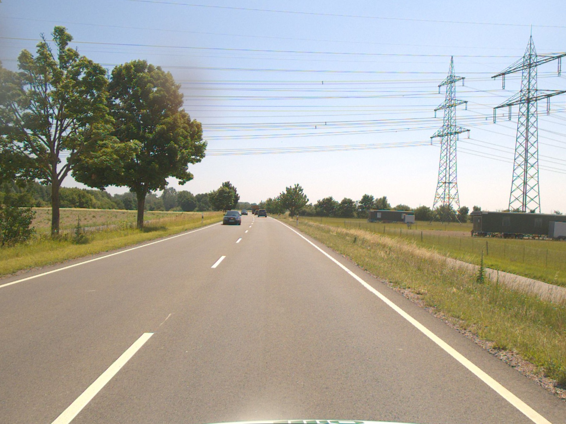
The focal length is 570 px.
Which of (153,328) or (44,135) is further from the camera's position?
(44,135)

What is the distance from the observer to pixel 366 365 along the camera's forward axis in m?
5.66

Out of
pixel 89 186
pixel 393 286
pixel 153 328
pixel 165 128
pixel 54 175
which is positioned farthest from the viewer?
pixel 89 186

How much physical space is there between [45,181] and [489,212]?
65.9 meters

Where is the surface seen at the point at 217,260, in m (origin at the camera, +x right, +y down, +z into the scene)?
(-1.94, 1.38, 17.00)

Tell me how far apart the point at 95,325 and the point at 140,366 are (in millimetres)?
2026

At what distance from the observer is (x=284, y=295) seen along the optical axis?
10271 mm

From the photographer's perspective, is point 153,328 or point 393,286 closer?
point 153,328

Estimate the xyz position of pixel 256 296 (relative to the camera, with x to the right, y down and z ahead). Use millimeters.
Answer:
(-464, 1436, 10214)

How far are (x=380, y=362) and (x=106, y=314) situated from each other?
13.9 feet

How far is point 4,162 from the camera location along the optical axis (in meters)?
21.0

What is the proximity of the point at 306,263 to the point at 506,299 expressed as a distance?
6.81 meters

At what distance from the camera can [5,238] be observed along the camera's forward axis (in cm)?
2003

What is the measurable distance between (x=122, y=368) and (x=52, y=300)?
446 centimetres

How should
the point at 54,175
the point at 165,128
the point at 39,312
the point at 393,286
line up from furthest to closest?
the point at 165,128 → the point at 54,175 → the point at 393,286 → the point at 39,312

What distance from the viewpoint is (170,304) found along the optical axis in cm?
924

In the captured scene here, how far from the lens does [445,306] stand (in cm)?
950

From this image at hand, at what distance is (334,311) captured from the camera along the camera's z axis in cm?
859

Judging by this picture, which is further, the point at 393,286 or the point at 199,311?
the point at 393,286

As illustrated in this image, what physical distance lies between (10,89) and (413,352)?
19.9 metres

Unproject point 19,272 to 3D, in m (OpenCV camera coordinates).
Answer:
(-6.20, 1.35, 13.50)

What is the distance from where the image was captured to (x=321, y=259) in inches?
712

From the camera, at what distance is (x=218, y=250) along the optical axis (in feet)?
69.4
